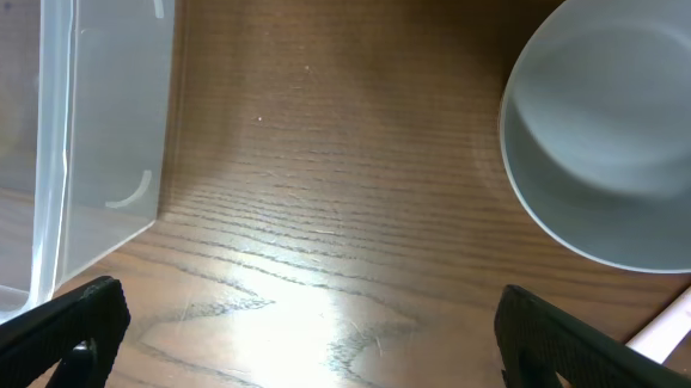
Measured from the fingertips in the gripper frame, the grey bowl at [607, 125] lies fifteen centimetres to the right, one centimetre up and eleven centimetres forward.
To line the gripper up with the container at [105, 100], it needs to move twelve centimetres to the left.
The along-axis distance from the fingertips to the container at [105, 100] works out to sixteen centimetres.
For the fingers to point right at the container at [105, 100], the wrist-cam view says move up.
